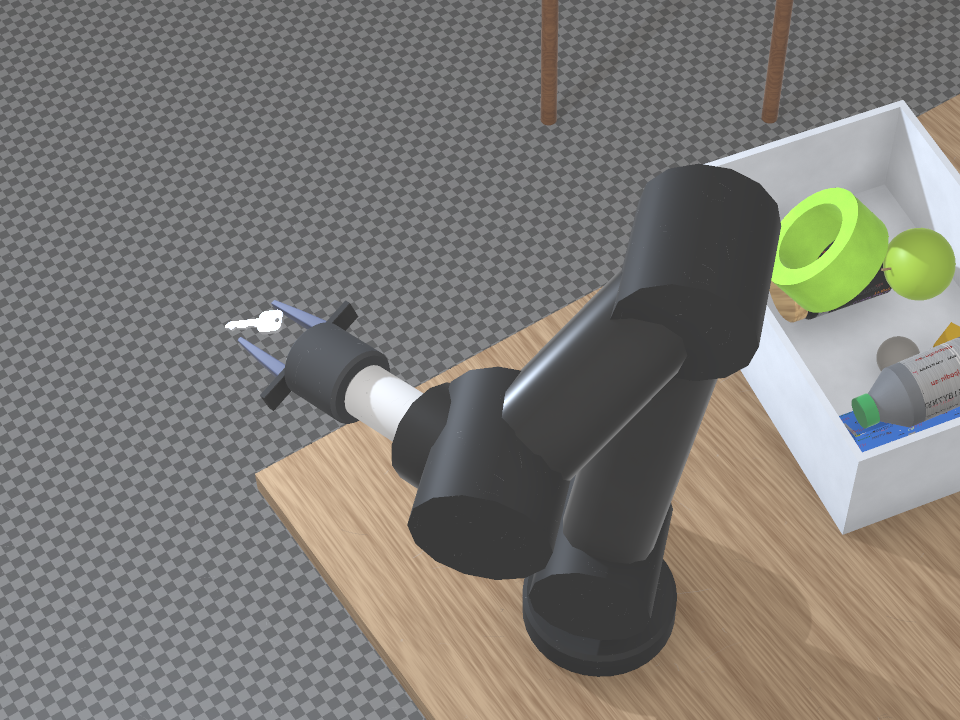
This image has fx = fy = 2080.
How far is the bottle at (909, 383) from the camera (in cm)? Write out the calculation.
Physical span ≈ 5.9 cm
Opposite edges: (900, 361), (925, 420)
Span in pixels = √((925 - 900)² + (420 - 361)²) = 64 px
Depth = focal length × physical span / span in pixels = 2080 × 5.9 / 64 = 191.8 cm
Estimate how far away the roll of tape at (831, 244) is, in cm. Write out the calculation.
Physical span ≈ 11.0 cm
Opposite edges: (786, 293), (866, 207)
Span in pixels = √((866 - 786)² + (293 - 207)²) = 117 px
Depth = focal length × physical span / span in pixels = 2080 × 11.0 / 117 = 195.6 cm
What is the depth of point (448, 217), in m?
3.452
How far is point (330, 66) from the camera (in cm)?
367.5
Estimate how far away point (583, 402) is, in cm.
147.3
